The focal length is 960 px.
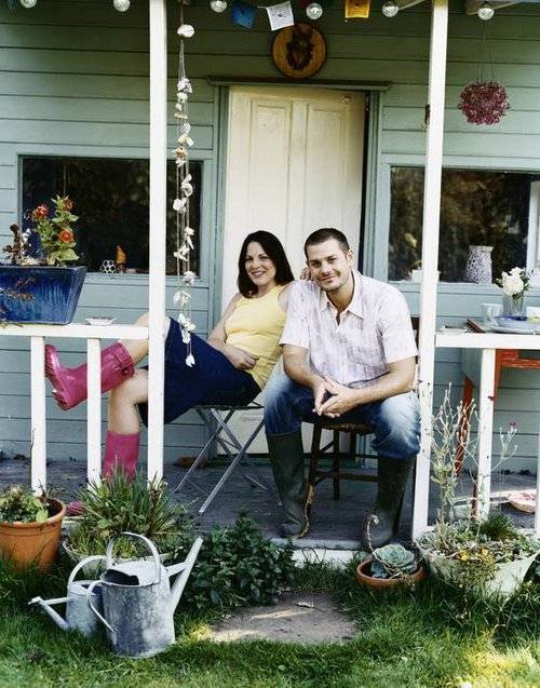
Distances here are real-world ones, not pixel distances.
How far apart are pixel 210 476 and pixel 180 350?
3.33 ft

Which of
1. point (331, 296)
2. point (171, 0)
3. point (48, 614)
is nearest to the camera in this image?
point (48, 614)

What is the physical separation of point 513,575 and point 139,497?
1.46 metres

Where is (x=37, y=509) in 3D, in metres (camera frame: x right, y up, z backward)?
(-0.92, -0.65, -3.81)

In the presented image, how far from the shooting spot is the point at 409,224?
531 centimetres

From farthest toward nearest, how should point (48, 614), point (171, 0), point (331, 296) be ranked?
point (171, 0) > point (331, 296) > point (48, 614)

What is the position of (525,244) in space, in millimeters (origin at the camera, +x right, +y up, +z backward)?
(1413, 550, -5332)

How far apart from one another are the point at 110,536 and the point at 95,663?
0.58m

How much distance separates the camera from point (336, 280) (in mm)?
4027

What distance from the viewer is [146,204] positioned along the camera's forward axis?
532 cm

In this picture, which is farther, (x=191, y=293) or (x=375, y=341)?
(x=191, y=293)

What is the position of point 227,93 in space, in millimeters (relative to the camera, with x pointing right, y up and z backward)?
(-232, 1362, -5238)

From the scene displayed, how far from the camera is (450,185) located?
208 inches

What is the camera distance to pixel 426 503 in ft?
13.3

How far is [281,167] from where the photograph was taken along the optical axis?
5332 millimetres

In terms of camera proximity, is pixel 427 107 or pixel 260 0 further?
pixel 260 0

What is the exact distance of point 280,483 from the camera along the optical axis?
4.07m

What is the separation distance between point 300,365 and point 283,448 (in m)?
0.36

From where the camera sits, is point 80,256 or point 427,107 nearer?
point 427,107

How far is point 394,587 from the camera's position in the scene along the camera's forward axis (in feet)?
12.0

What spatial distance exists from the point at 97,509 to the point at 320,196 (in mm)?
2354

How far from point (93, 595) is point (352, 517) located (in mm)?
1466

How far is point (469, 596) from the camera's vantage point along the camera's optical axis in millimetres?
3568
